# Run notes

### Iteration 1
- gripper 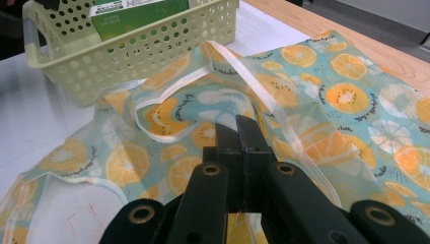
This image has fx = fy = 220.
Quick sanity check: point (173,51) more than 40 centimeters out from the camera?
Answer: no
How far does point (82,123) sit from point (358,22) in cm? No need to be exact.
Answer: 171 centimeters
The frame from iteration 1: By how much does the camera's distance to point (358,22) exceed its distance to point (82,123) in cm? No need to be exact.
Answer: 112 centimeters

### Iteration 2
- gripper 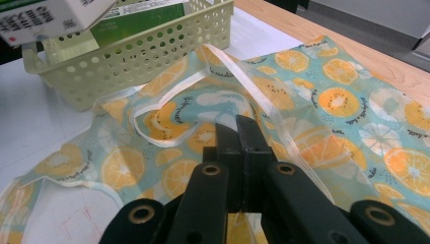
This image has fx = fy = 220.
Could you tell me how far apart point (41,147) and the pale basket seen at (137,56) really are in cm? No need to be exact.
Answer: 17 centimeters
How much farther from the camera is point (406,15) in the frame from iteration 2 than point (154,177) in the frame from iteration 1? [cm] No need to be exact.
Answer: 97 centimeters
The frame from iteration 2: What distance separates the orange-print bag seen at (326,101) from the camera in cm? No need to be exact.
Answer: 28 centimeters

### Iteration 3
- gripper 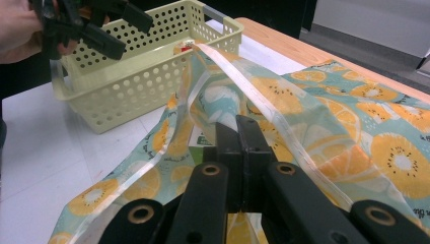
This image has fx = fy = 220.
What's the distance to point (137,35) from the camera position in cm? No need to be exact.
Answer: 47 centimeters
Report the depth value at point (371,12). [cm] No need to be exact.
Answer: 132 centimeters
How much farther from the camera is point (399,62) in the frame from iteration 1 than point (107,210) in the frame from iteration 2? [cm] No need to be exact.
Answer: 11 centimeters

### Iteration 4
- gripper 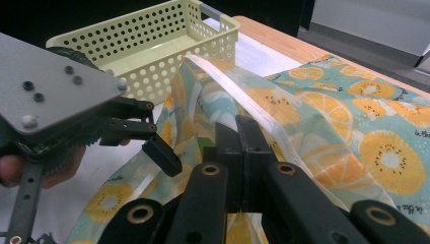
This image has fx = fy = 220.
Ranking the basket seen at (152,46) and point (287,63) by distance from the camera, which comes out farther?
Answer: the basket seen at (152,46)
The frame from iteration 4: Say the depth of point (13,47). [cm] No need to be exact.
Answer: 12 centimeters
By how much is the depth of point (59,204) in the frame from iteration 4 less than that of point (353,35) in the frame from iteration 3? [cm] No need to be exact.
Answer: 120 centimeters
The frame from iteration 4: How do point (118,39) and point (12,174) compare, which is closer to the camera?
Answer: point (12,174)
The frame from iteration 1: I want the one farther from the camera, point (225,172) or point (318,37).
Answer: point (318,37)
